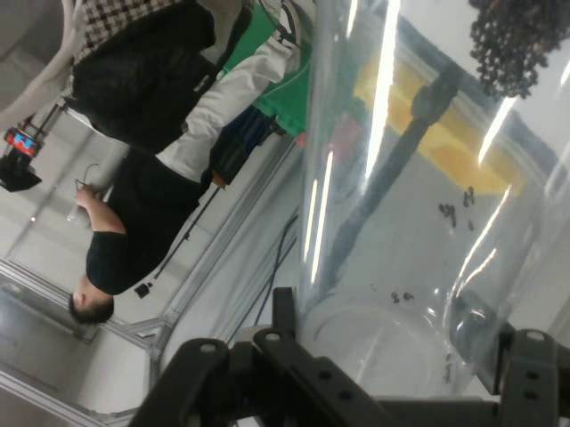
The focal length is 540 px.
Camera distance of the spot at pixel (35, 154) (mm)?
Its depth is about 2579 mm.
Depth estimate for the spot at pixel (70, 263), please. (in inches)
Looks like 151.8 in.
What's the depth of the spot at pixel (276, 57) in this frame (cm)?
About 204.1 cm.
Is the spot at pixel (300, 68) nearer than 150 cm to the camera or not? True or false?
False
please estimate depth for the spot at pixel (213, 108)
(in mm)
2116 mm or so.
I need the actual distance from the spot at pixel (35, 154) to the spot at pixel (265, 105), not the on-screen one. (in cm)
Close to 114.6 cm.
